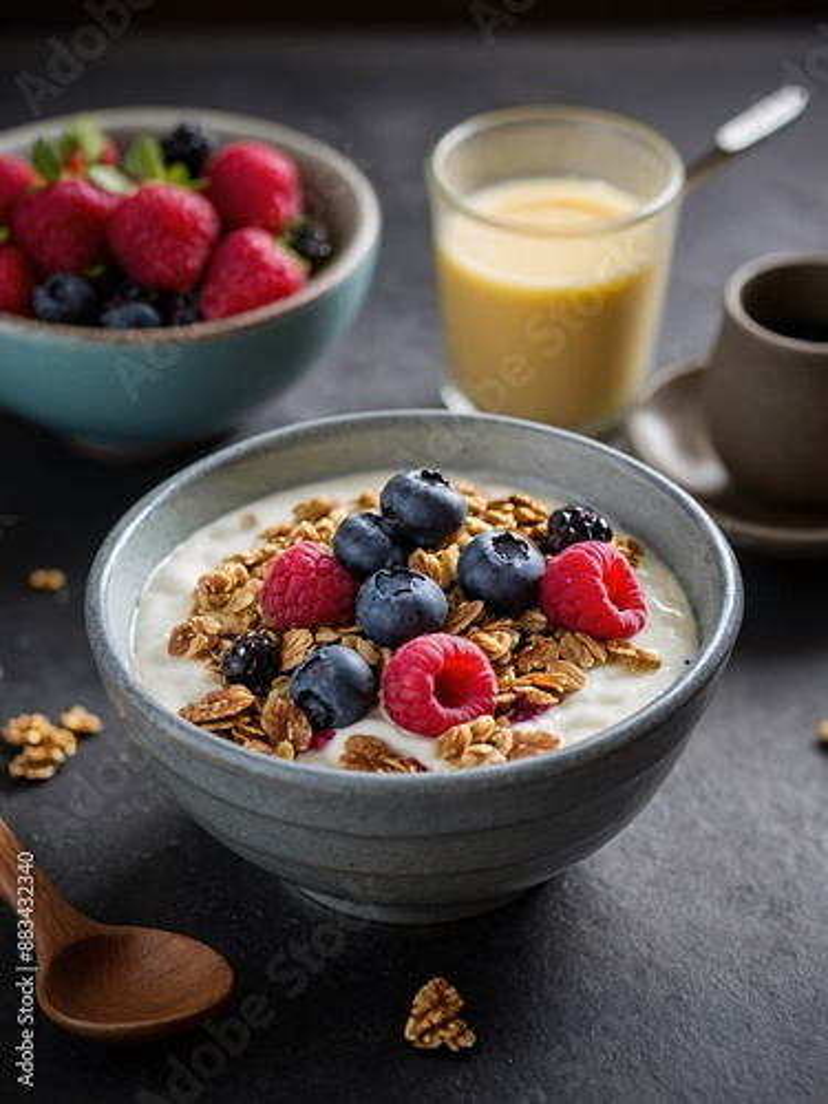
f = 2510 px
Edge to edge, the gray ceramic bowl @ (416,813) spans 5.2 in.
The Euclidean distance from the glass of yellow juice @ (553,261) to the strawberry @ (164,237) measures 4.4 in.
A grasp on the raspberry @ (438,683) requires a jaw opening of about 1.0 in.
A gripper closing on the glass of yellow juice @ (553,261) needs an opening of about 2.7 in.
The strawberry @ (164,237) has a width of 1.2 in.
In the depth comparison of the gray ceramic bowl @ (416,813) and the glass of yellow juice @ (553,261), the closer one is the gray ceramic bowl.
